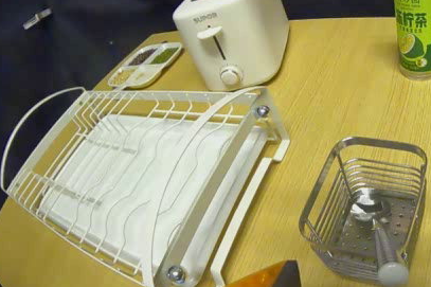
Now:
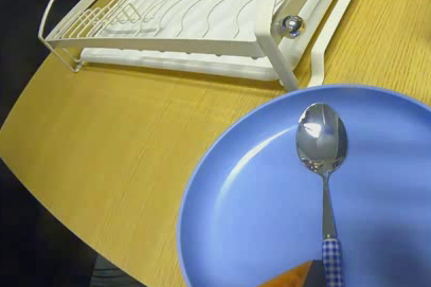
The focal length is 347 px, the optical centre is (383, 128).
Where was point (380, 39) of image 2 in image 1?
[275, 249]
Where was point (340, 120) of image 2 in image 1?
out of view
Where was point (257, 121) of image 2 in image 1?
out of view
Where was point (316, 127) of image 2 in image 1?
out of view
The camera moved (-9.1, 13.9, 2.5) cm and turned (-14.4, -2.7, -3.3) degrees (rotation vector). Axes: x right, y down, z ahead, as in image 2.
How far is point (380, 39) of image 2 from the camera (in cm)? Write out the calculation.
Match in image 1: (275, 249)
Lens distortion: too large to triangulate
Depth ≈ 30.6 cm
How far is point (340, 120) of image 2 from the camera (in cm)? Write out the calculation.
Match in image 1: out of view, so can't triangulate
Depth ≈ 23.6 cm
